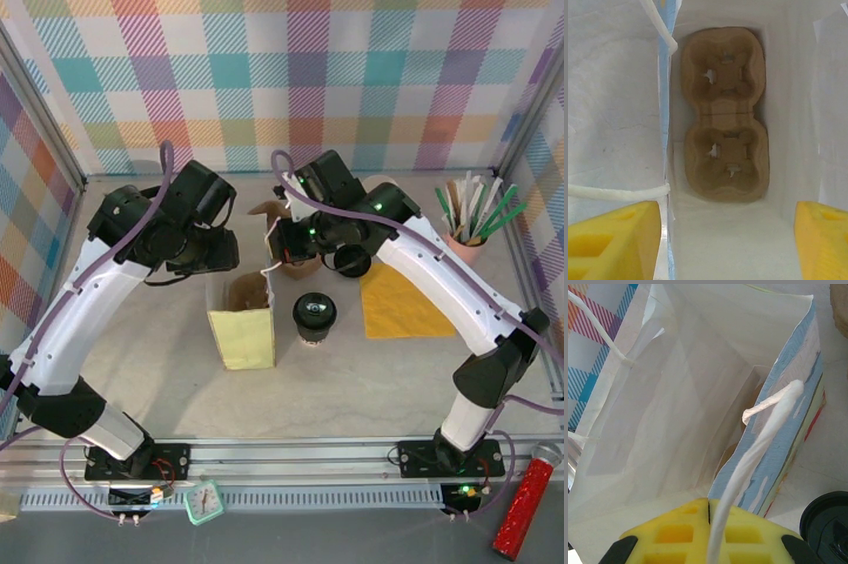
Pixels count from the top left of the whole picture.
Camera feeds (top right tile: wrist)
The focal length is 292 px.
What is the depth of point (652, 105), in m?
0.395
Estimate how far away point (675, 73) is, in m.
0.389
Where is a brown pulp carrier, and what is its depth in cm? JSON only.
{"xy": [723, 113], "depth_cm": 35.6}
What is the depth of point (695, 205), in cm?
36.8
